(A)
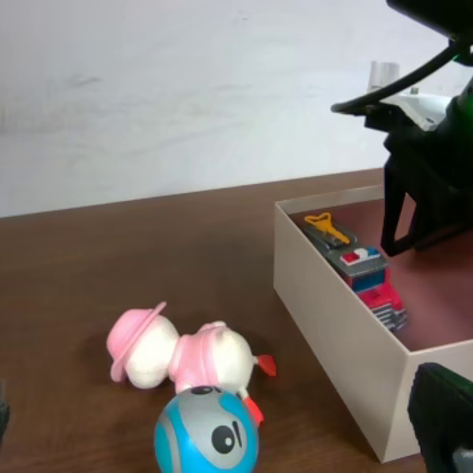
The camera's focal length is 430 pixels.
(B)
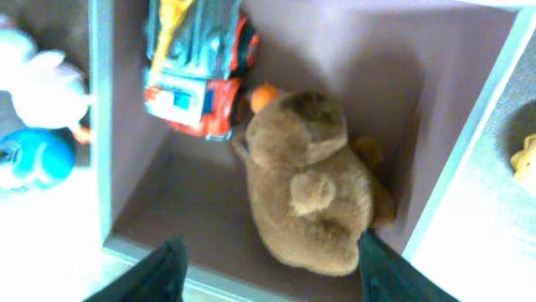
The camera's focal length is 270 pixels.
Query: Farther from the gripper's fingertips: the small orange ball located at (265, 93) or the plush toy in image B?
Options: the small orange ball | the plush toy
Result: the plush toy
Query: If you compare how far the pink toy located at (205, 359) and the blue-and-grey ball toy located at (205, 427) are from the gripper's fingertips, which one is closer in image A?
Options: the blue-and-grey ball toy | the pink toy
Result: the blue-and-grey ball toy
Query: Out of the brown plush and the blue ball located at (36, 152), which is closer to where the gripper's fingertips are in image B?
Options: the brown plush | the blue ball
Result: the brown plush
